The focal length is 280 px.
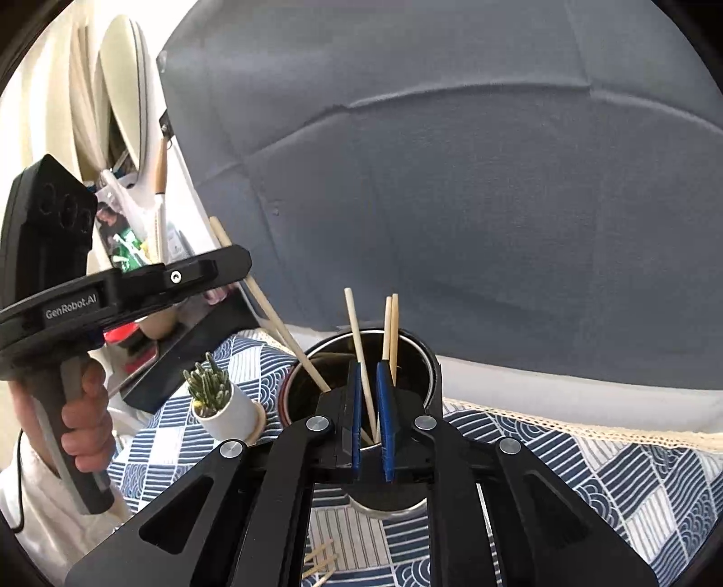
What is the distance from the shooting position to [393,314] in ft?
0.62

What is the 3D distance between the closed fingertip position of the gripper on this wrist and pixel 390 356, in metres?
0.06

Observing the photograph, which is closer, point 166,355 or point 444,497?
point 444,497

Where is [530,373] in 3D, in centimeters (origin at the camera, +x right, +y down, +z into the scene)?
(21.3, 9.1, 29.2)

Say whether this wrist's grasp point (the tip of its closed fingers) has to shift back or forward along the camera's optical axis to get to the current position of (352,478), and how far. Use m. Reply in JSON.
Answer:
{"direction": "back", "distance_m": 0.062}

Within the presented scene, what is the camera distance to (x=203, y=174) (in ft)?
1.29

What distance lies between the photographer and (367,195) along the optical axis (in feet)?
0.87

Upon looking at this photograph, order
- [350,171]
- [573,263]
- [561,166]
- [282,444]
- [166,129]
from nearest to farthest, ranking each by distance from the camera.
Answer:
[282,444] < [561,166] < [573,263] < [350,171] < [166,129]

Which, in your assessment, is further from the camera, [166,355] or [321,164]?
[166,355]

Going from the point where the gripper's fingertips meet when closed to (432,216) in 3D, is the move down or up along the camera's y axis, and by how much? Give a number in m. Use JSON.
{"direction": "up", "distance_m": 0.114}

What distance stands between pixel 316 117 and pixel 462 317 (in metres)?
0.27

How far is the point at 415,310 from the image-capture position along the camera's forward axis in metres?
0.33

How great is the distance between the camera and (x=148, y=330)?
1.480 ft

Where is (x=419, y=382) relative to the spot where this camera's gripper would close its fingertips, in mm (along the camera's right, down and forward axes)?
(40, 22, 60)

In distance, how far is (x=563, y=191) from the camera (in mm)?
162

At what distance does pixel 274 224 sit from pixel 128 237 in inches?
32.29

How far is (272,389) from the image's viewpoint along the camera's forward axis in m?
0.39

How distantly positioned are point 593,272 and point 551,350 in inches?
4.29

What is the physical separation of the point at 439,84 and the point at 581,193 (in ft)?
0.46

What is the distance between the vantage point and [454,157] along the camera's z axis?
0.649 ft

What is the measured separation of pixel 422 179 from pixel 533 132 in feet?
0.36

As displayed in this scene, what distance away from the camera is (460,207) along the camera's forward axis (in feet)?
0.73

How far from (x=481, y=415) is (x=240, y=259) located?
0.952 feet

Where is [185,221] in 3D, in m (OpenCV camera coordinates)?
(-0.406, -0.183, 0.532)

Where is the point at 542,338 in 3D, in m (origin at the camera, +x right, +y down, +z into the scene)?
(0.198, 0.042, 0.255)

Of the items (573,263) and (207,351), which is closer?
(573,263)

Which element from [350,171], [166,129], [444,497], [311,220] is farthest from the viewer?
[166,129]
